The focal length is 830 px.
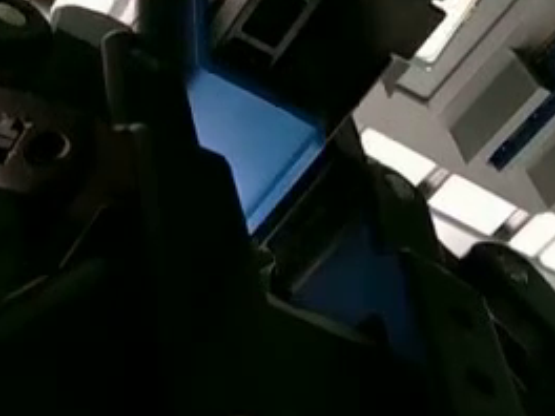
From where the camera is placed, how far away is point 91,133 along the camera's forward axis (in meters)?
0.110

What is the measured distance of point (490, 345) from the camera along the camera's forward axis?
0.324 feet

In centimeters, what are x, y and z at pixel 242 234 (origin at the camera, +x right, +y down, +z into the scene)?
(-0.4, 0.3, 9.3)

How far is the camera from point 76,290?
0.083 metres

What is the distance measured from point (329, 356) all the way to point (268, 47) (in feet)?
0.166

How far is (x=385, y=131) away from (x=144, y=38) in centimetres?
18.6

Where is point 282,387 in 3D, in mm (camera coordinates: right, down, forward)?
(0, 16, 77)

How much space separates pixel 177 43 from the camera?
12.8cm

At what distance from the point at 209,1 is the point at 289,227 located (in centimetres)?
4.0

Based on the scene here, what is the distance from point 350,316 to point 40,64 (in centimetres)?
5.3

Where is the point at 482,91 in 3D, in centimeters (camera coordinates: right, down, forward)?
(6.8, -4.0, 28.9)

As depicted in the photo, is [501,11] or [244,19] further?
[501,11]

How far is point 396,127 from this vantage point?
29.8cm

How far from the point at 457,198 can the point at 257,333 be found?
0.260 meters

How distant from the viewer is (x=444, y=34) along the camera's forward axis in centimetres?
26.4

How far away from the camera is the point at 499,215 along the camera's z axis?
337mm

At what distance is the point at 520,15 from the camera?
10.45 inches

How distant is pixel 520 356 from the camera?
0.382 ft

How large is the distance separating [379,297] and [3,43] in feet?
0.189
